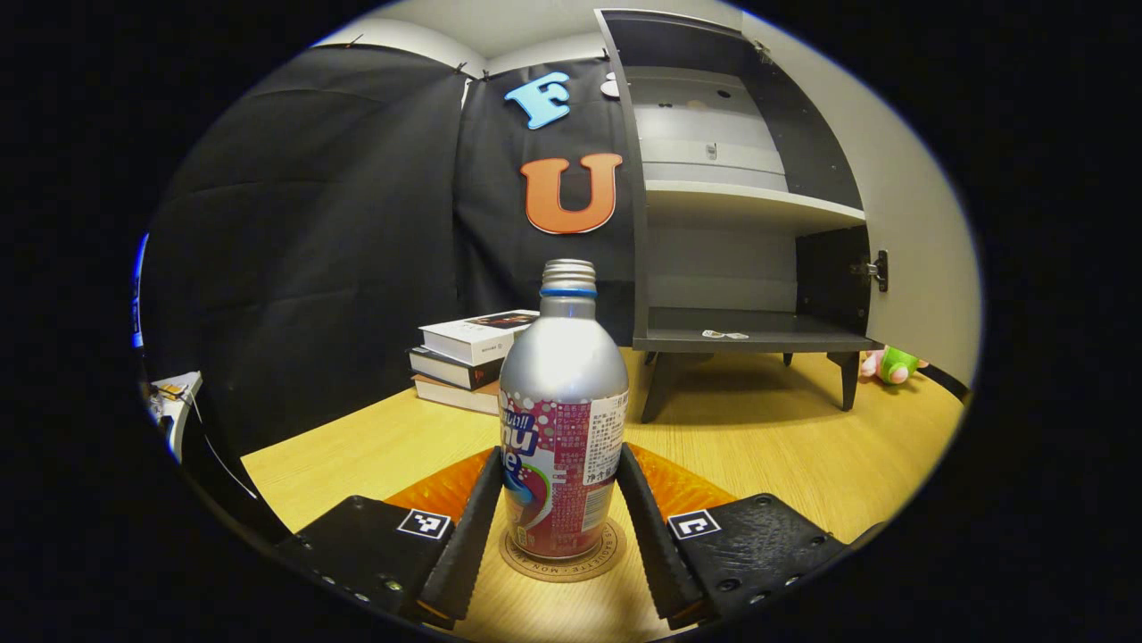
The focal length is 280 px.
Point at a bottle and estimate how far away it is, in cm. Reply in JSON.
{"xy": [564, 420], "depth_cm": 10.0}
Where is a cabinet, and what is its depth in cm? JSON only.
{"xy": [740, 205], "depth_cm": 29.7}
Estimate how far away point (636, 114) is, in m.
0.494
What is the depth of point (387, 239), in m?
0.688
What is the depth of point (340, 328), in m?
0.598
